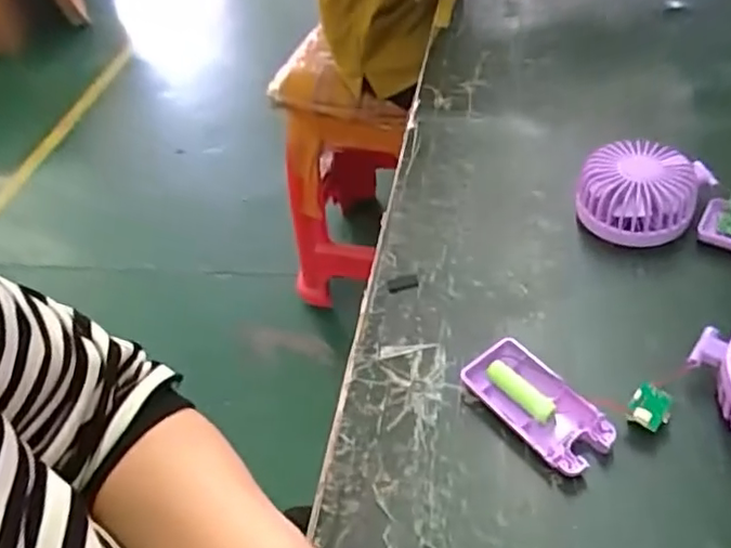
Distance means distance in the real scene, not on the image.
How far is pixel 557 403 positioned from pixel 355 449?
0.405 feet

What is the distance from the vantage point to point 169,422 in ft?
1.134

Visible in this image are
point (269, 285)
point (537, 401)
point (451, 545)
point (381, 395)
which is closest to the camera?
point (451, 545)

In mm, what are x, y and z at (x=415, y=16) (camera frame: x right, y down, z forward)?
(74, -369, 911)

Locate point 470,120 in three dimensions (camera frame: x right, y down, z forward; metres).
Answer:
(0.101, -0.146, 0.597)

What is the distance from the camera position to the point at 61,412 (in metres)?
0.312

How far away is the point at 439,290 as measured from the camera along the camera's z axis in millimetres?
461

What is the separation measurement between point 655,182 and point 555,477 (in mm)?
230

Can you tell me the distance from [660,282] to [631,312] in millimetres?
38

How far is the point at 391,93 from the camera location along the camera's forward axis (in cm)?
101.0

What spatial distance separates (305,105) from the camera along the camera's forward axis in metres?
1.104

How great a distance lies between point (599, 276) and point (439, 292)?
119 mm

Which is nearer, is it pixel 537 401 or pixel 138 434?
pixel 138 434

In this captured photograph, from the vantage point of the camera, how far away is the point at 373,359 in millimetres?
429

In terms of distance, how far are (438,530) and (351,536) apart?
4.7 cm

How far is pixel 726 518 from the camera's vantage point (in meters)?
0.315

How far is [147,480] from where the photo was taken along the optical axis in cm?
31.3

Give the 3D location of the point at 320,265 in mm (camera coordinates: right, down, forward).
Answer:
(-92, -17, 1388)

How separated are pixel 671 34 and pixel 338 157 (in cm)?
96.1

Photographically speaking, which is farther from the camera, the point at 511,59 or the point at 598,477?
the point at 511,59

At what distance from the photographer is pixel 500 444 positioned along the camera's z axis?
37.2 cm

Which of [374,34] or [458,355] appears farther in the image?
[374,34]

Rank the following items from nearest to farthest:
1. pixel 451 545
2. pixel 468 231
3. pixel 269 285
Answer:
pixel 451 545 → pixel 468 231 → pixel 269 285
